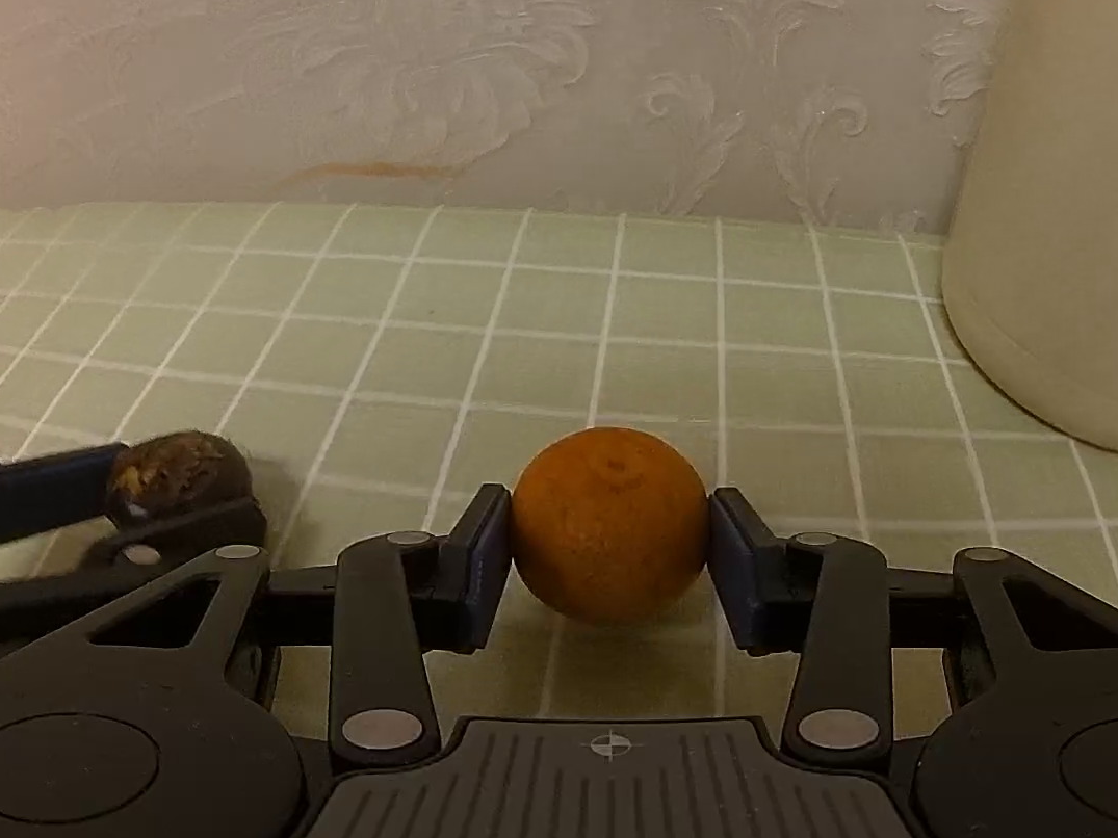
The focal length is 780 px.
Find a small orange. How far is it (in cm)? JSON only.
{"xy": [608, 507], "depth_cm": 13.0}
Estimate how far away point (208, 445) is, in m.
0.18
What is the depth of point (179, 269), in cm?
28.6
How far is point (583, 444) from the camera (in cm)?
14.3
